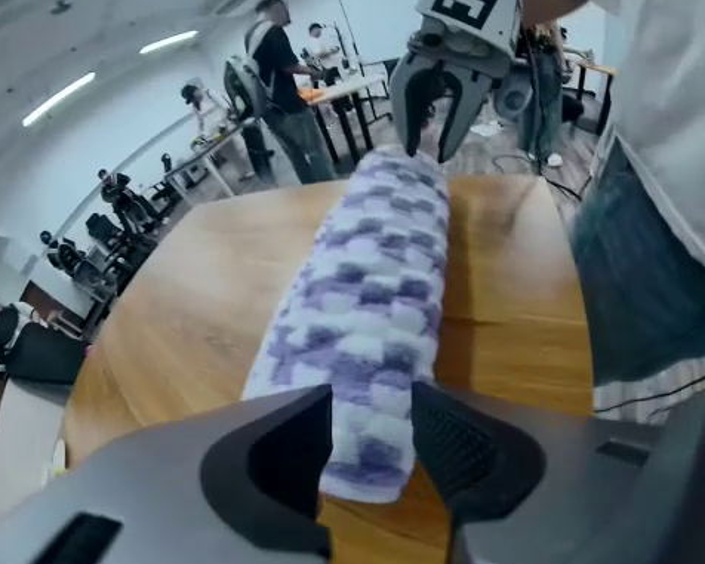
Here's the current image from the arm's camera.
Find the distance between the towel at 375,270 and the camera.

Maybe 171 mm.

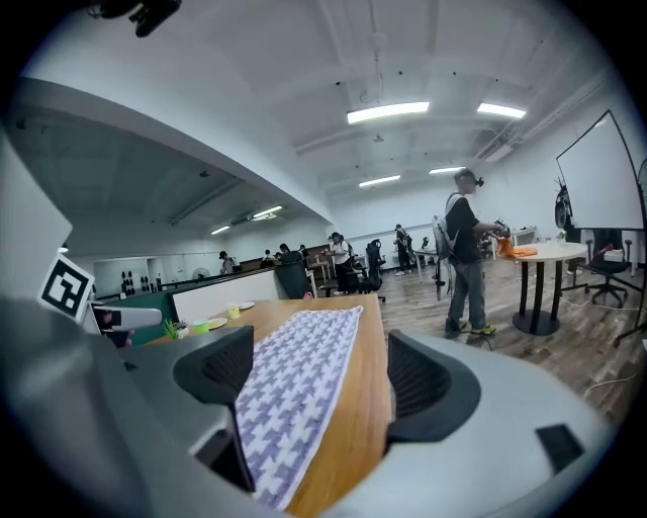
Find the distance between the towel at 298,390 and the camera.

Maybe 269 mm.

